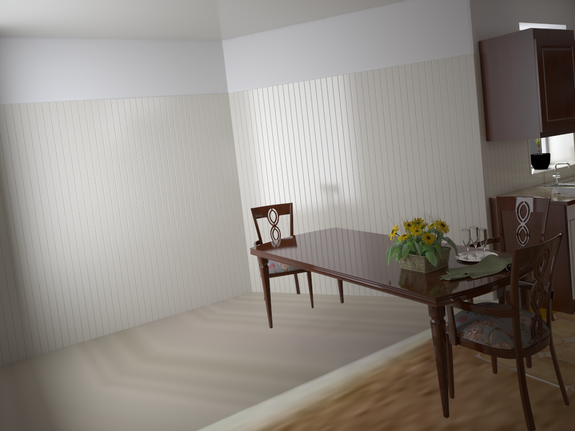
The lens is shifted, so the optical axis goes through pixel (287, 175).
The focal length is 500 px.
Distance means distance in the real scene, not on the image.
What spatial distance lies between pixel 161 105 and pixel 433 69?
232 centimetres

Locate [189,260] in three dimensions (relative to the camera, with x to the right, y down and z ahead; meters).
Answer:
(-0.90, 0.77, 4.54)

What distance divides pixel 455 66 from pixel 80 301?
3536mm

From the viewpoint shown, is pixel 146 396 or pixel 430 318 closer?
pixel 146 396

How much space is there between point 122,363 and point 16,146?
1814mm

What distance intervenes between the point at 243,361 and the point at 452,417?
56.4 inches

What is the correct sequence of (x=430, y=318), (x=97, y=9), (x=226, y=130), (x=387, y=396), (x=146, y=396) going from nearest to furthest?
(x=387, y=396) → (x=146, y=396) → (x=97, y=9) → (x=430, y=318) → (x=226, y=130)

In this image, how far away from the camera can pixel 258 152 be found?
15.4 ft

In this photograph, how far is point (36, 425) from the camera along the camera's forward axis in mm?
2821

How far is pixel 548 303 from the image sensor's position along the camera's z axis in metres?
2.10

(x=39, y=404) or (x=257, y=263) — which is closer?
(x=39, y=404)

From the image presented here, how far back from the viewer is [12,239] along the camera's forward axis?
3767 millimetres

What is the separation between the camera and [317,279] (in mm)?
4577

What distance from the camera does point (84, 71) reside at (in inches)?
160

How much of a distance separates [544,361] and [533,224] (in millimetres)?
1087

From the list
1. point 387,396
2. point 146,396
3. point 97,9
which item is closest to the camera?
point 387,396

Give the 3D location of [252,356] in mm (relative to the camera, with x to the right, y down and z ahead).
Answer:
(-241, 1244, 3413)

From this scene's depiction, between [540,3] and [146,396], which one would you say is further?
[540,3]

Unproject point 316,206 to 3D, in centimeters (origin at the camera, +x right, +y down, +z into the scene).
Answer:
(27, 28, 450)

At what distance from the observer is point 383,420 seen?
2.51m

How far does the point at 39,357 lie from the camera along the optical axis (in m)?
3.82

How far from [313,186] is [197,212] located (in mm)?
1097

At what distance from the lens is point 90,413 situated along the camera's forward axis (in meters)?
2.89
